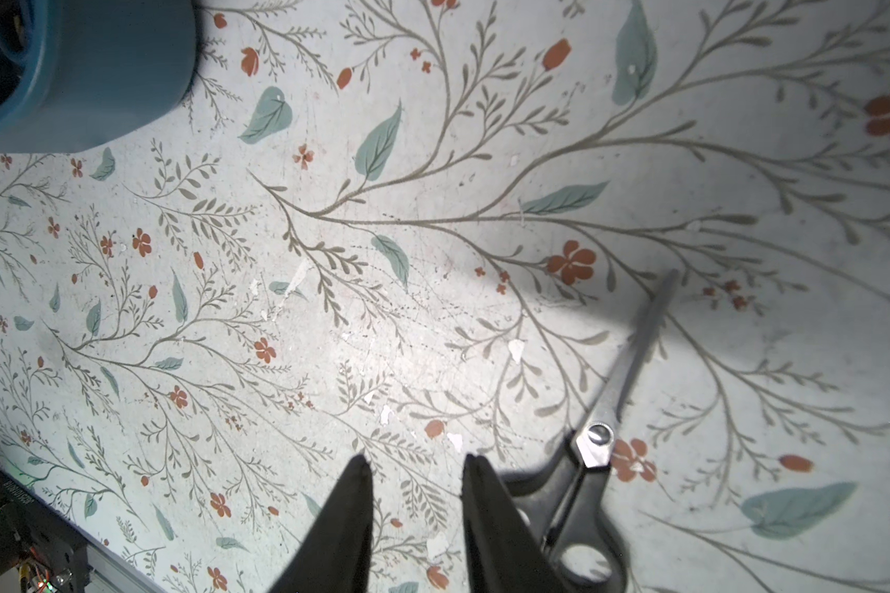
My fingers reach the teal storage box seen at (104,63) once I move 12.7 cm left, 9.5 cm up and 9.5 cm forward.
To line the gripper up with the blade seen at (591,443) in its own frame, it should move 6.5 cm right and 2.7 cm down.
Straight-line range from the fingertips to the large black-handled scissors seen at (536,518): 8.3 cm.
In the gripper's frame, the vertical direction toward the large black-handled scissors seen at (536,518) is down.
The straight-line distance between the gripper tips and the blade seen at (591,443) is 7.7 cm.
